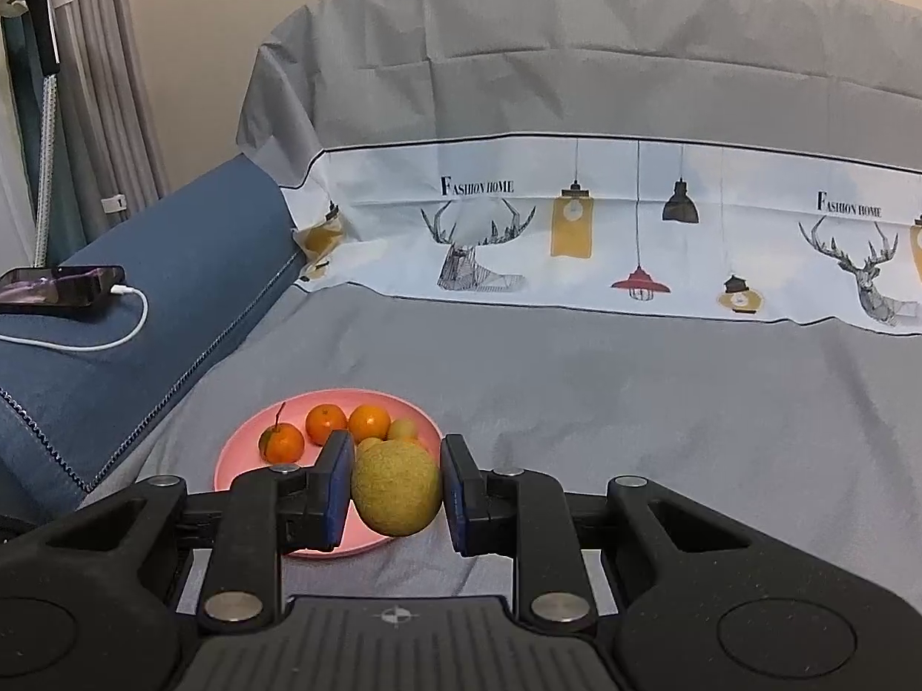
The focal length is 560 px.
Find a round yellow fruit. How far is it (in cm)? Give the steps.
Position in the image: (397, 476)
Opposite edges: (396, 440), (396, 536)
Span in the image = 536 - 440 = 96 px
True span ~ 2.2 cm
Depth = focal length * true span / span in the image = 560 * 2.2 / 96 = 12.8 cm
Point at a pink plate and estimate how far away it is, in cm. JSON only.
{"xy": [240, 453], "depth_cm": 48.0}
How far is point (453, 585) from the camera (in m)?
0.361
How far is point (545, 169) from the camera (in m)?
0.756
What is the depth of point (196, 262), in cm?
60.8
